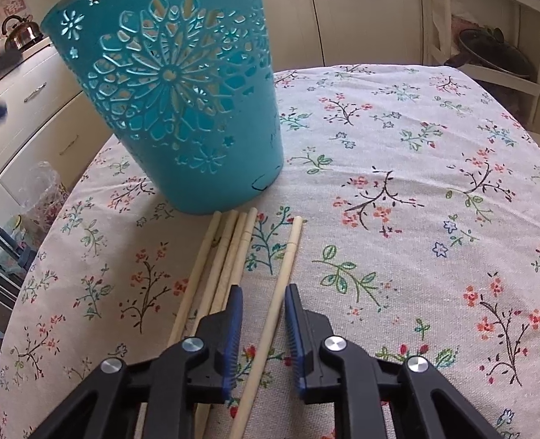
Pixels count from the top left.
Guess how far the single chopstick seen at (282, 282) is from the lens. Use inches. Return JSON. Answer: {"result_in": 5.3}
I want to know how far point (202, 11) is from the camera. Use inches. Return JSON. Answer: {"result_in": 3.3}
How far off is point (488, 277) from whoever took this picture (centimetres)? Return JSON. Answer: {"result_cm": 10.6}
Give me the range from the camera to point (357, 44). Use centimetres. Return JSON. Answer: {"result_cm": 75.4}
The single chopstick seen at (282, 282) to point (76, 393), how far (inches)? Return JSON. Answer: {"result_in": 4.2}
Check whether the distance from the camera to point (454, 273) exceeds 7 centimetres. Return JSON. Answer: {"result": true}
